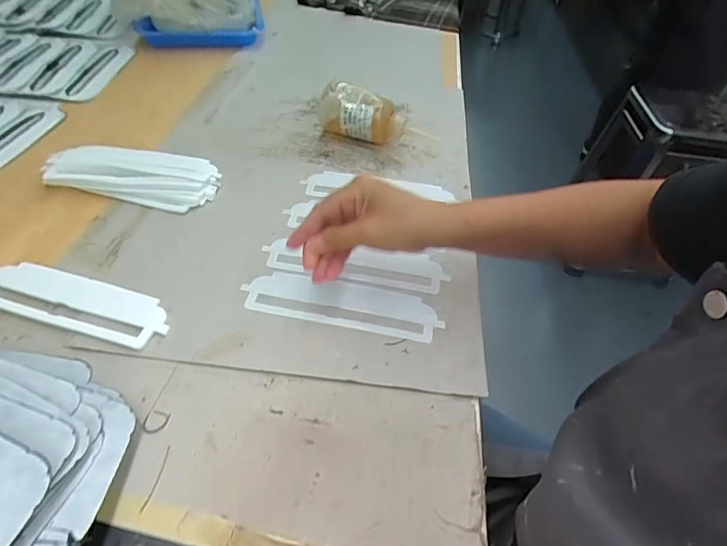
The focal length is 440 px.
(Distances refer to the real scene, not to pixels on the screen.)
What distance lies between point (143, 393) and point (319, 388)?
0.466 ft

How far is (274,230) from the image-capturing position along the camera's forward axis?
489 mm

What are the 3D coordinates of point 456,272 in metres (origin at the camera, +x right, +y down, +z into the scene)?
(0.095, 0.000, 0.456)

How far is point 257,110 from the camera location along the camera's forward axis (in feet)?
2.040

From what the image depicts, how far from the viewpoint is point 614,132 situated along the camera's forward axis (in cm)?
125.7

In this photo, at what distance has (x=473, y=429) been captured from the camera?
34.8 cm

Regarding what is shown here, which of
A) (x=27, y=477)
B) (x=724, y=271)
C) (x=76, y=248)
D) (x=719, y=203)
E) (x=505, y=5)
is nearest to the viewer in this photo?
(x=724, y=271)

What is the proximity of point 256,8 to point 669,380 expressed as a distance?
887mm

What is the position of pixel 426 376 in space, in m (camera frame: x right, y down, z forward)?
(0.054, 0.088, 0.375)

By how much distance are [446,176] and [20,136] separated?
54.6 cm

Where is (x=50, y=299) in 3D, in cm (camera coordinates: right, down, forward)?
(-28.6, 2.4, 40.5)

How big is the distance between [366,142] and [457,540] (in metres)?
0.460

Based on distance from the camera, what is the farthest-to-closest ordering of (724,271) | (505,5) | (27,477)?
1. (505,5)
2. (27,477)
3. (724,271)

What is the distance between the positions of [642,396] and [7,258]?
1.813ft

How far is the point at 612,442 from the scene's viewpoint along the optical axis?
273 millimetres

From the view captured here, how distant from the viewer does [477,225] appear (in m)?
0.378

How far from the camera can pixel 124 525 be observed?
0.974ft

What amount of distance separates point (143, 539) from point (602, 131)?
4.817 feet

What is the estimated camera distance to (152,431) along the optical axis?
1.107 feet

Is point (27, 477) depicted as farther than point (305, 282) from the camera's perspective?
No

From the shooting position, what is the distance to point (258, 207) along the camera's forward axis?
517mm

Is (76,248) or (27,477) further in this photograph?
(76,248)
